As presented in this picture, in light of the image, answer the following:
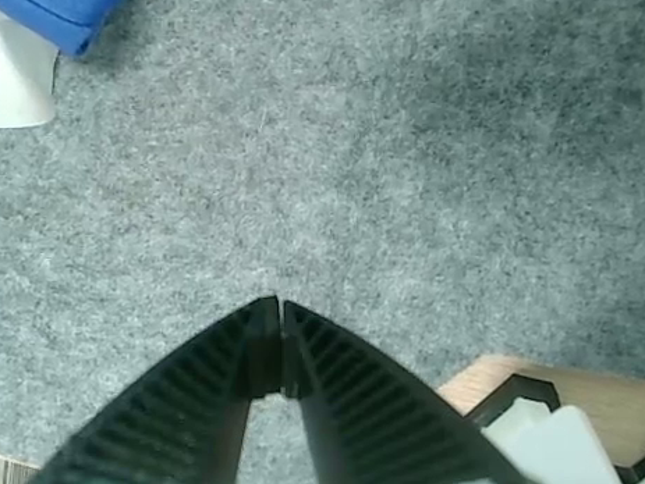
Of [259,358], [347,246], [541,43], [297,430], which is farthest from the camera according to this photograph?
[297,430]

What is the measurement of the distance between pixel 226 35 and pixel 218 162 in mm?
39

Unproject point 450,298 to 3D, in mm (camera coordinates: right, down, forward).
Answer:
(41, 18, 201)

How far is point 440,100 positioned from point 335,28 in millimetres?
38

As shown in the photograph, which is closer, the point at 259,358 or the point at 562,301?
the point at 259,358

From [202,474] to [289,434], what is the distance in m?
0.146

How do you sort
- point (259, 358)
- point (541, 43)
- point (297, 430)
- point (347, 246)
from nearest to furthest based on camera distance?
1. point (259, 358)
2. point (541, 43)
3. point (347, 246)
4. point (297, 430)

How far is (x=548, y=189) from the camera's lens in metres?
0.188

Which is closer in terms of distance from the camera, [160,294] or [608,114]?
[608,114]

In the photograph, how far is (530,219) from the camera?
0.191m

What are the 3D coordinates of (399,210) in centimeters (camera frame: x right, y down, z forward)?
(2.4, -1.0, 19.6)

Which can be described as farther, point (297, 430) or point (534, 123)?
point (297, 430)

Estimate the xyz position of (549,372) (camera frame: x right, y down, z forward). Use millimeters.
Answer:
(73, 42, 207)

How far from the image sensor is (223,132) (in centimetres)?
19.7

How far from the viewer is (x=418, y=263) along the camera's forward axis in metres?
0.200

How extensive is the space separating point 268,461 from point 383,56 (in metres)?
0.147

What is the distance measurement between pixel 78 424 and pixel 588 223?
192 millimetres

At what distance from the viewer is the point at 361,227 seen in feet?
0.655

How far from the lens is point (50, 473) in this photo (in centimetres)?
8.4

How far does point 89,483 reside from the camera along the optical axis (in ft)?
0.272

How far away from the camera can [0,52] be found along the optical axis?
14.0 centimetres

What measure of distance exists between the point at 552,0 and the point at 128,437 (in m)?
0.156

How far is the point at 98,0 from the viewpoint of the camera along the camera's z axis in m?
0.124
